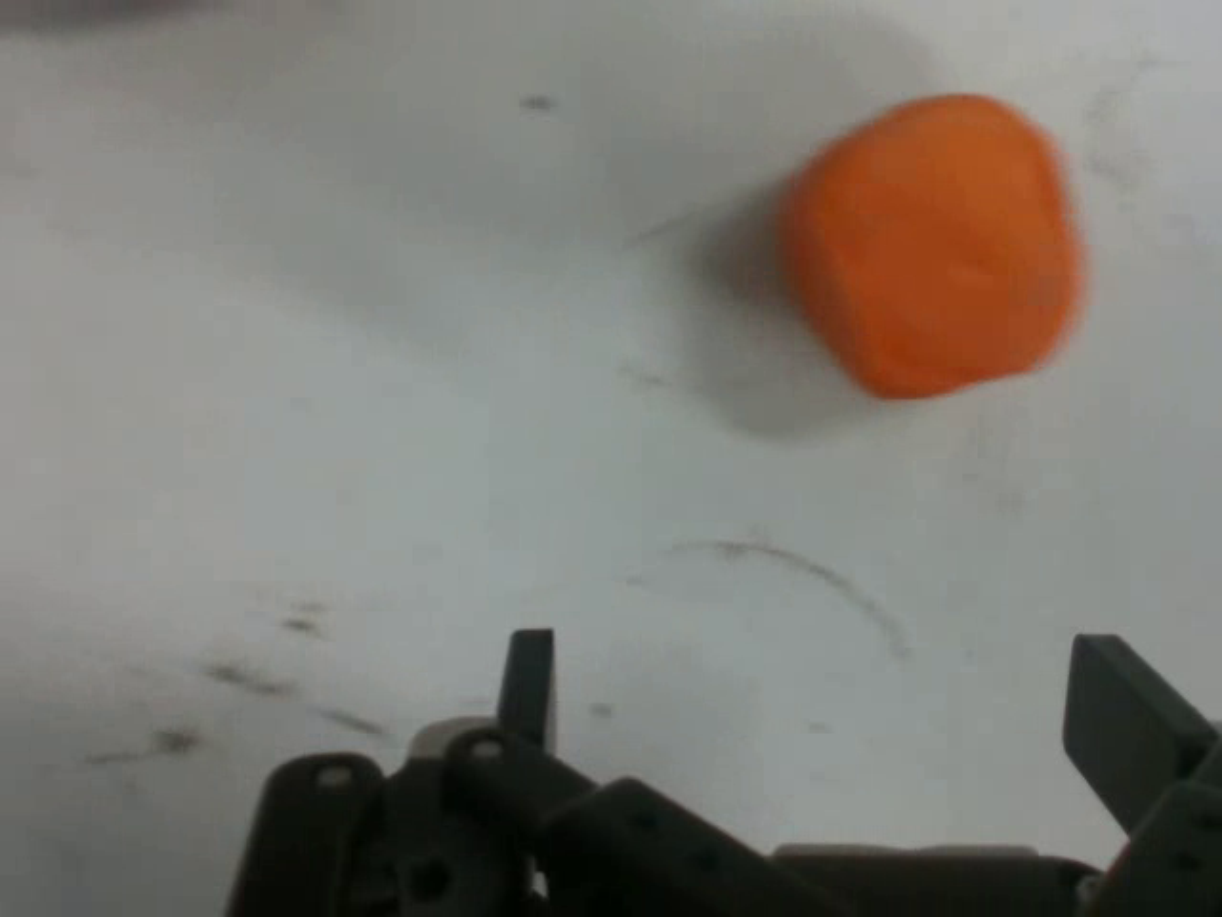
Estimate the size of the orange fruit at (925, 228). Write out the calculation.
True span ≈ 6.1 cm
Opposite edges: (893, 110), (969, 386)
Apparent span = √((969 - 893)² + (386 - 110)²) = 286 px
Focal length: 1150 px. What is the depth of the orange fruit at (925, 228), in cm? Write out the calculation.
Distance from the camera = focal length · true span / apparent span = 1150 · 6.1 / 286 = 24.5 cm
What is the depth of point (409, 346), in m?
0.290
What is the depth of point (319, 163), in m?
0.281
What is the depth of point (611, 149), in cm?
28.4
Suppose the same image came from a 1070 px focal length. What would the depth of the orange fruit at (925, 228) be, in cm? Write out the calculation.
Distance from the camera = focal length · true span / apparent span = 1070 · 6.1 / 286 = 22.8 cm
